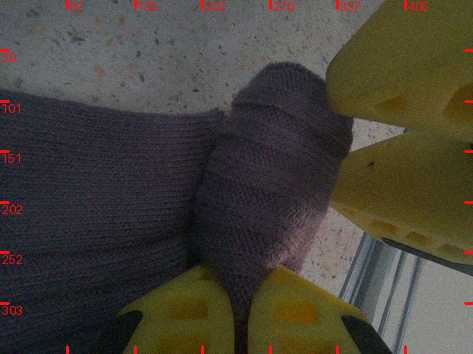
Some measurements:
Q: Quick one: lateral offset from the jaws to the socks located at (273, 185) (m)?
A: 0.009 right
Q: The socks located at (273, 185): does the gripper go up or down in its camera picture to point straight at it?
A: up
